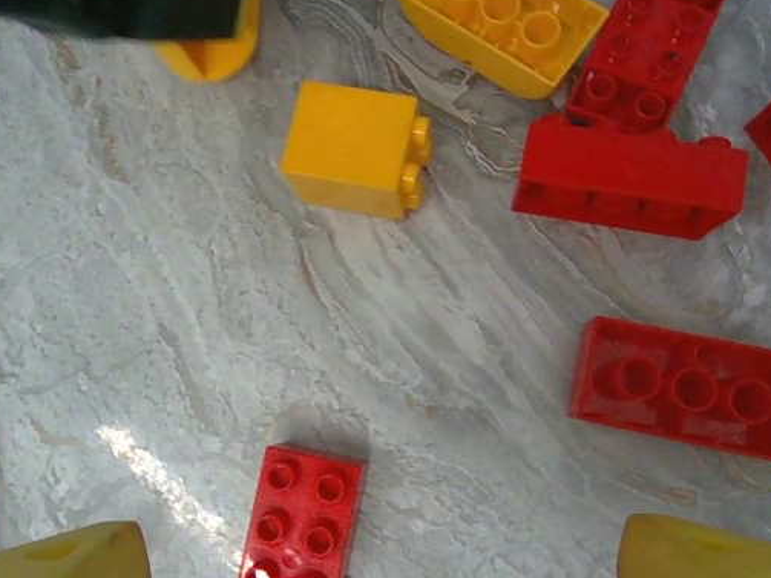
Q: If the red eight-stud brick at pixel (296,555) drifted to the left in the image and the long red brick at pixel (693,390) didn't move, would the two get closer horizontally?
A: no
Q: Sliding the long red brick at pixel (693,390) straight sideways in the image until it meets the yellow cube at pixel (353,147), which direction would it travel: right or left?
A: left
